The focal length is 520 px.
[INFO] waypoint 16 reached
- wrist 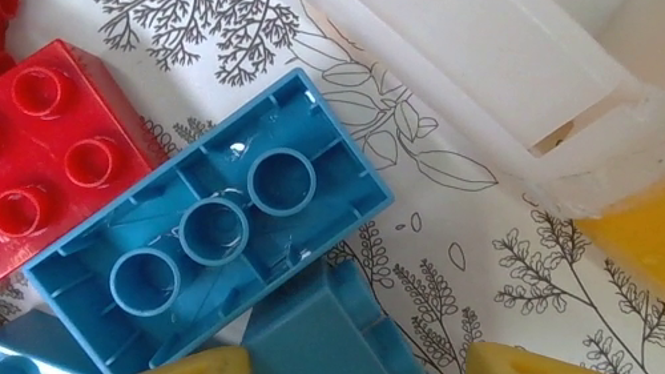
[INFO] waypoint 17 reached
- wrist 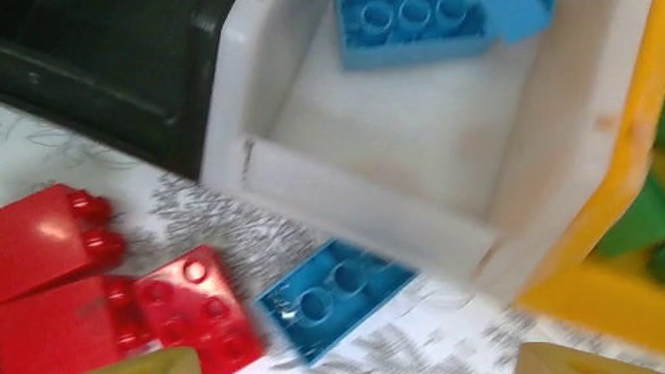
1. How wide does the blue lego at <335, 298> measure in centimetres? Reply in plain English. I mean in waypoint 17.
The blue lego at <335, 298> measures 3.0 cm across.
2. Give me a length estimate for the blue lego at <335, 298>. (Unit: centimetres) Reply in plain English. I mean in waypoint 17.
Physically, the blue lego at <335, 298> is about 4.5 cm in length.
